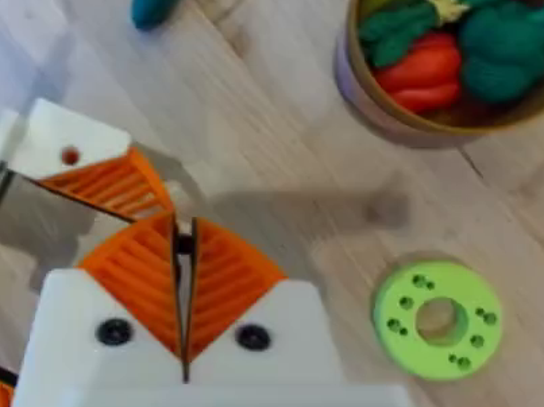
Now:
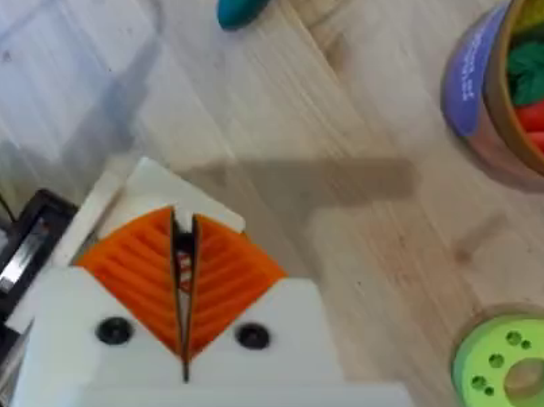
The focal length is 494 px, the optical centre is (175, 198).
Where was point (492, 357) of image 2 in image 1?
[402, 300]
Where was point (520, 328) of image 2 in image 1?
[424, 271]
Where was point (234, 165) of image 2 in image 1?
[161, 147]
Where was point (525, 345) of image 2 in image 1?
[430, 286]
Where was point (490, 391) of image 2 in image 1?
[404, 331]
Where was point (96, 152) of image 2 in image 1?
hidden
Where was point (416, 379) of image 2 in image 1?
[341, 330]
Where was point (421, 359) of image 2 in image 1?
[344, 310]
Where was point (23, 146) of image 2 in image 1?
out of view
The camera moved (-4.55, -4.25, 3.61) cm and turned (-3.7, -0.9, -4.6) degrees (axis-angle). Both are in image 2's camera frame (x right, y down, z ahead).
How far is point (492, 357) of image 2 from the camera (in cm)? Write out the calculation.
In image 1: (402, 300)
Lens distortion: small
Corrected for the turn = (402, 300) rotated by (3.7, 0.9, 4.6) degrees = (401, 286)
Disparity in x = 401 - 492 = -91 px
Pixels from centre = 401 - 175 = 226 px
Depth = (focal length · move right - pixels from centre · move ahead) / disparity = (494 · (-4.55) - 226 · 3.61) / (-91) = (-2247.7 - 815.86) / (-91) = -3063.56 / (-91) = 33.7 cm
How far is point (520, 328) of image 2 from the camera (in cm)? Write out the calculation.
In image 1: (424, 271)
Lens distortion: small
Corrected for the turn = (424, 271) rotated by (3.7, 0.9, 4.6) degrees = (426, 259)
Disparity in x = 426 - 520 = -94 px
Pixels from centre = 426 - 175 = 251 px
Depth = (focal length · move right - pixels from centre · move ahead) / disparity = (494 · (-4.55) - 251 · 3.61) / (-94) = (-2247.7 - 906.11) / (-94) = -3153.81 / (-94) = 33.6 cm
